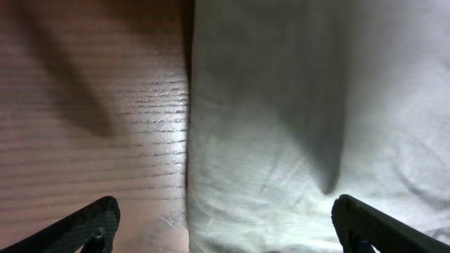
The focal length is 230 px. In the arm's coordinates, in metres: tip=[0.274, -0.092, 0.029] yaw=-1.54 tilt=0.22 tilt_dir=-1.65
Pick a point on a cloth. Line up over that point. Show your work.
Cloth: at (320, 114)
Where the gripper would land: (210, 153)
Offset right in the picture ≈ 0.066 m
Offset up in the picture ≈ 0.019 m
Picture right, in the arm's axes = (cos(yaw), sin(yaw)) = (cos(-1.54), sin(-1.54)) = (0.031, -1.000)
Picture up, in the arm's axes = (-sin(yaw), cos(yaw)) = (1.000, 0.031)
Move = offset right * picture right + offset up * picture up = 0.066 * (0.031, -1.000) + 0.019 * (1.000, 0.031) = (0.021, -0.065) m
New position = tip + move = (0.274, -0.092) + (0.021, -0.065) = (0.295, -0.157) m
Length of the move = sqrt(0.021^2 + (-0.065)^2) = 0.068 m
Lined up before moving (within 0.02 m)? 0.068 >= 0.02, so no
